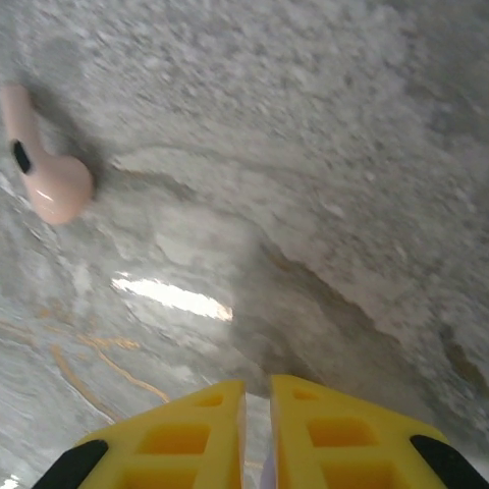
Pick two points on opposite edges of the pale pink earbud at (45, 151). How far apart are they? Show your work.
True span: about 3.2 cm
Opposite edges: (20, 85), (72, 218)
Apparent span = sqrt((72 - 20)^2 + (218 - 85)^2) = 143 px
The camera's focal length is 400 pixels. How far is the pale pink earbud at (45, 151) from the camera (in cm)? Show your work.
Distance = focal length * true span / apparent span = 400 * 3.2 / 143 = 9.0 cm
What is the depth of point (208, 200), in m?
0.087
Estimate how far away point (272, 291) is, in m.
0.090
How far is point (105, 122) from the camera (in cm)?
8.9
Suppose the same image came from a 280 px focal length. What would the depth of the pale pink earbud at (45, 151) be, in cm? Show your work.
Distance = focal length * true span / apparent span = 280 * 3.2 / 143 = 6.3 cm
